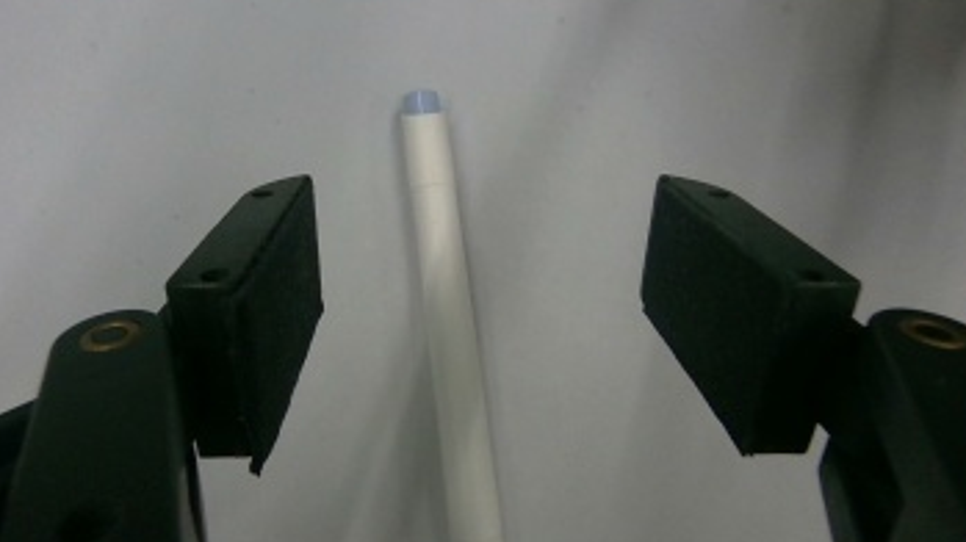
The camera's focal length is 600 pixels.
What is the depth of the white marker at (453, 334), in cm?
16.6
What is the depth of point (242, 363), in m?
0.075
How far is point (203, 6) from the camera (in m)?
0.186
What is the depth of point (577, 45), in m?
0.191
